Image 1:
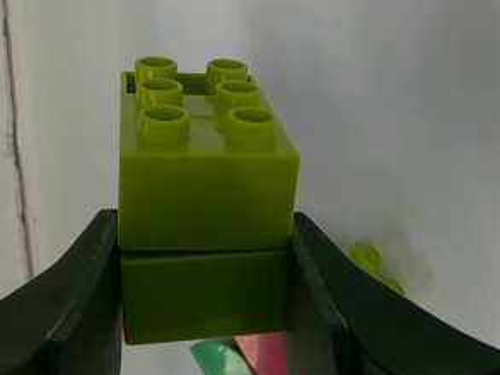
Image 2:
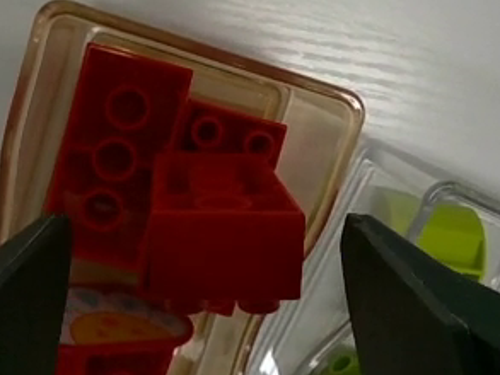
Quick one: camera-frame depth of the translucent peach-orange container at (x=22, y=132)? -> Around 21.4 cm
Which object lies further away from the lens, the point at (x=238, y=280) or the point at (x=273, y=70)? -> The point at (x=273, y=70)
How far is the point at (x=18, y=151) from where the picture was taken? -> Around 21.5 cm
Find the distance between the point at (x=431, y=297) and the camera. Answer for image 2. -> Around 9.7 cm
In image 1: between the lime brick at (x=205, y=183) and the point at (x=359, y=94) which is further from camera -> The point at (x=359, y=94)
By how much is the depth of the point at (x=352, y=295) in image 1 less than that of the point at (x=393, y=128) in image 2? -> 13.3 cm
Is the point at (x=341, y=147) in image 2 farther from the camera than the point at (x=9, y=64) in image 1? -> Nope
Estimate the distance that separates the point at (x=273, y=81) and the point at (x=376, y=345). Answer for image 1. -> Around 22.7 cm
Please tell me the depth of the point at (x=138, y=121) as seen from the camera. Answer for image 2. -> Around 19.3 cm
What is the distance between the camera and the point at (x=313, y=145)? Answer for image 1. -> Around 29.0 cm
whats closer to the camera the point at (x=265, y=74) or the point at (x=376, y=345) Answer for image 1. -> The point at (x=376, y=345)
